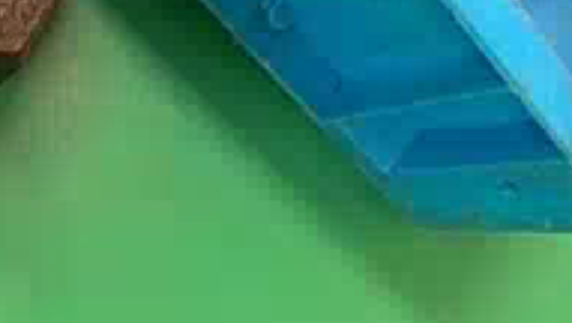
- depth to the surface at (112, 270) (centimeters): 22.3
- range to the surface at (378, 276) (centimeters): 29.0
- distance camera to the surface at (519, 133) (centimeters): 22.1
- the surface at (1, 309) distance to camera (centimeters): 20.2
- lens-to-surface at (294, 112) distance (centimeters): 27.1
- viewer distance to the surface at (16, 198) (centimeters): 20.7
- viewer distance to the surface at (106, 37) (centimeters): 22.8
